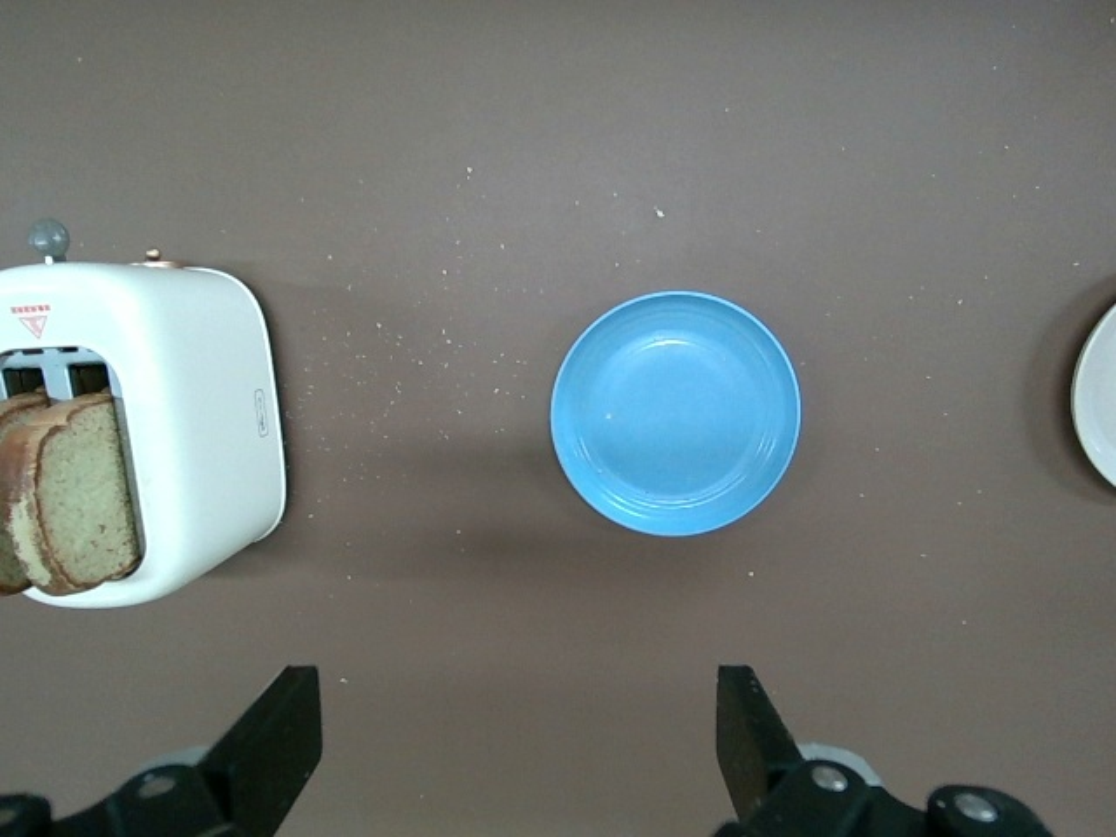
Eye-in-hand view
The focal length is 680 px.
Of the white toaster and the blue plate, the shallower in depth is the white toaster.
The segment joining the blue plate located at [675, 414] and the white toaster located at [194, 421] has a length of 35.4 cm.
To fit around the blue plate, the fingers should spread 20.0 cm.
